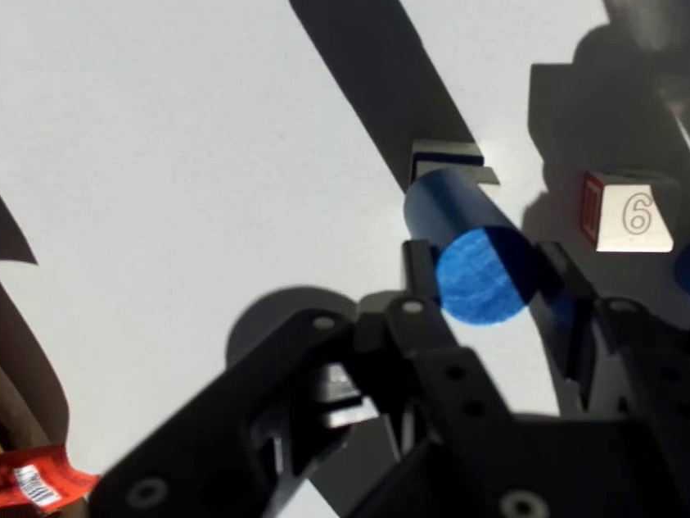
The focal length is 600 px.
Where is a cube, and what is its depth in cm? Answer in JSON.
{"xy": [631, 197], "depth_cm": 24.1}
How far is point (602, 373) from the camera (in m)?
0.116
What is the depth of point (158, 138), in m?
0.279
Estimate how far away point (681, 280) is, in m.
0.273
